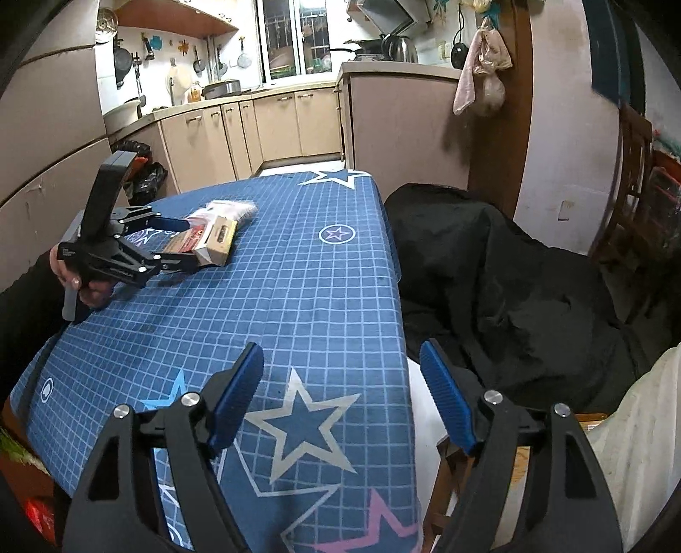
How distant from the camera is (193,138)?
1.055 m

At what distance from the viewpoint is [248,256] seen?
272mm

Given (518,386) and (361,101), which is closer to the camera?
(518,386)

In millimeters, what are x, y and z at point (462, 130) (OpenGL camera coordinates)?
(486, 610, -847)

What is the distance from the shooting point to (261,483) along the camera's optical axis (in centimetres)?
10.9

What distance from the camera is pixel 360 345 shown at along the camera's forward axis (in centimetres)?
17.9

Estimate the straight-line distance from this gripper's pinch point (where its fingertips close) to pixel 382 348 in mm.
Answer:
54

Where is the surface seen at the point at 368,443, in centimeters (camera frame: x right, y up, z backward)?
(1.5, -9.2, -12.6)

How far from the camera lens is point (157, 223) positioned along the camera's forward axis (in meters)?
0.264

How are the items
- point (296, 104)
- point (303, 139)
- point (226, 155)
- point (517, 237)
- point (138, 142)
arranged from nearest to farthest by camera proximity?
1. point (517, 237)
2. point (138, 142)
3. point (226, 155)
4. point (296, 104)
5. point (303, 139)

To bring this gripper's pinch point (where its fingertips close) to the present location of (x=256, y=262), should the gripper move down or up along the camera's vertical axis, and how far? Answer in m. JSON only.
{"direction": "up", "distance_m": 0.056}

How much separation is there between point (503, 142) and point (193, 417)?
1.017m

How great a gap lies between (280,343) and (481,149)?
105.0 centimetres

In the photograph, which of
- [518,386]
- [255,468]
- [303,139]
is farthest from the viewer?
[303,139]

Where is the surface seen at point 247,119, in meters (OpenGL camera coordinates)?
(-0.814, 1.381, -1.815)

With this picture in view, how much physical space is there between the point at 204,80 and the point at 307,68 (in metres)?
1.109

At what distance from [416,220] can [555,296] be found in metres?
0.521

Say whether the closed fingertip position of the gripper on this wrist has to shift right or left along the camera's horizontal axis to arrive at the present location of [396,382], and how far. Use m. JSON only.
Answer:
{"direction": "right", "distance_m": 0.033}

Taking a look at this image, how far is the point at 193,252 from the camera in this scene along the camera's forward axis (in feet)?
0.817

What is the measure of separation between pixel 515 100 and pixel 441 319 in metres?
0.768

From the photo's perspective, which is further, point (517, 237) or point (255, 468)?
point (517, 237)

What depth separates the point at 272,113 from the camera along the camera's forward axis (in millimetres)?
2004

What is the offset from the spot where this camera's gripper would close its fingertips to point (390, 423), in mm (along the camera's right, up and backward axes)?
(27, -47, -5)

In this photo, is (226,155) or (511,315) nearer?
(511,315)

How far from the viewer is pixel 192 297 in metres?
0.228

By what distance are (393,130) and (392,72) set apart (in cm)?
24.1

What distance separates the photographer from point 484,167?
2.803ft
